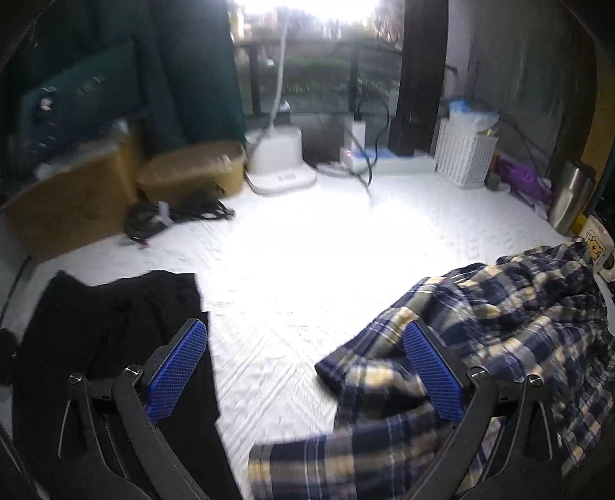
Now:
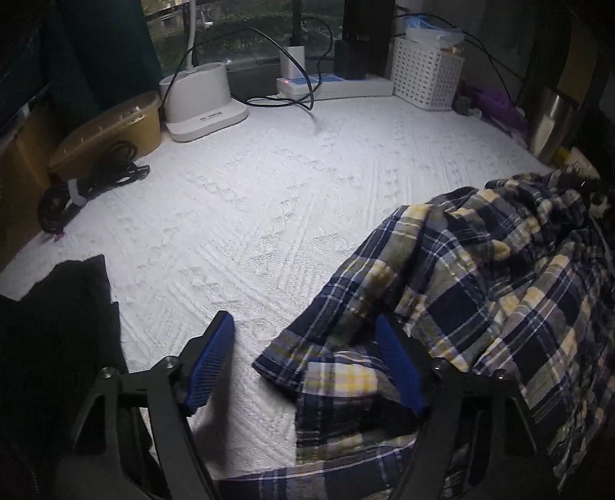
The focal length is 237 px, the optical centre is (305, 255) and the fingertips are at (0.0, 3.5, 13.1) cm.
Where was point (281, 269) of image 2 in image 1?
[339, 309]
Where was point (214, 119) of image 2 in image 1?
[289, 180]
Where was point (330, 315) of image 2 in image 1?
[370, 339]
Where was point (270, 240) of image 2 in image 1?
[332, 287]
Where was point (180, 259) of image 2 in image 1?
[262, 290]
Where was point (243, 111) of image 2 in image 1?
[313, 178]
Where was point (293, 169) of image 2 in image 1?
[351, 235]
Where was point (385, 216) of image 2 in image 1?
[414, 283]
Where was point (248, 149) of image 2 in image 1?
[317, 211]
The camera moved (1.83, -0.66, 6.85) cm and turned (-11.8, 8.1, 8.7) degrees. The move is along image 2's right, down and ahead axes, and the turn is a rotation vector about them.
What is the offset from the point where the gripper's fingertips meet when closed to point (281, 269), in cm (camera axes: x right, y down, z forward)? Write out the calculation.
Same point in image 1: (339, 309)
Lens distortion: small
Corrected for the turn = (339, 309) rotated by (11.8, -8.1, -8.7) degrees = (309, 256)
Disparity in x = 309 - 281 = 28 px
Pixels from centre = 309 - 305 = 4 px
Depth = (focal length * move right - pixels from centre * move ahead) / disparity = (237 * 1.83 - 4 * 6.85) / 28 = (433.71 - 27.4) / 28 = 406.31 / 28 = 14.5 cm
Right of the camera = (x - centre x) * depth / focal length = (281 - 305) * 14.5 / 237 = -1.5 cm
Down from the camera = (y - centre y) * depth / focal length = (269 - 255) * 14.5 / 237 = 0.9 cm
From the fingertips = (right, down, depth) - fingertips = (-1.5, 0.9, 14.5) - (0.0, 3.5, 13.1) = (-1.5, -2.6, 1.4) cm
Between the fingers? no
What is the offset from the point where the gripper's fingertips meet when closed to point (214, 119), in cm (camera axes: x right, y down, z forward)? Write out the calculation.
Same point in image 1: (289, 180)
Lens distortion: too large to triangulate
Estimated depth ≈ 24.2 cm
Right of the camera ≈ -11.3 cm
Down from the camera ≈ -16.8 cm
From the fingertips = (right, down, depth) - fingertips = (-11.3, -16.8, 24.2) - (0.0, 3.5, 13.1) = (-11.3, -20.3, 11.1) cm
Between the fingers? no
